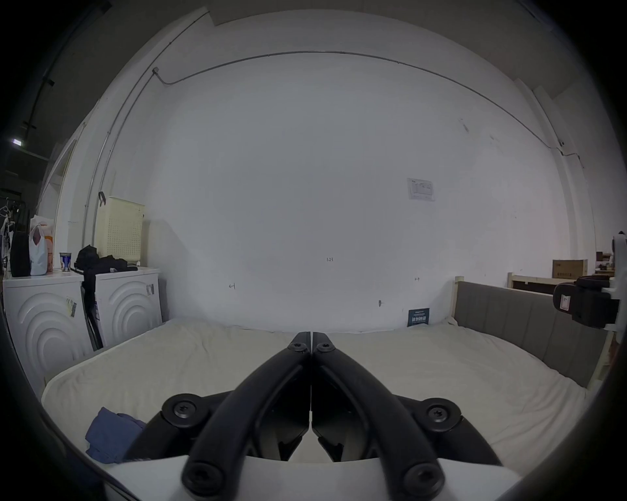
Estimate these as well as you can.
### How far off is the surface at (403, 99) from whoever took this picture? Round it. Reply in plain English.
The estimated depth of the surface at (403, 99) from the camera is 119 cm.

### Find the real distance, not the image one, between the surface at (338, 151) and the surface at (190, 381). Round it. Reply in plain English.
The estimated distance from the surface at (190, 381) to the surface at (338, 151) is 150 cm.

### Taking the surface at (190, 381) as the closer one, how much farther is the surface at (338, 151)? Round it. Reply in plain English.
Compared with the surface at (190, 381), the surface at (338, 151) is farther from the lens by 72 cm.

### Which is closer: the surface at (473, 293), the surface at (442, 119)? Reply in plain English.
The nearer to the camera, of the surface at (473, 293) and the surface at (442, 119), is the surface at (473, 293).

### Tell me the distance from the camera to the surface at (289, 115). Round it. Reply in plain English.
The camera sees the surface at (289, 115) at a depth of 119 cm.

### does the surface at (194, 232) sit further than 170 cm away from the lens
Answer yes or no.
no

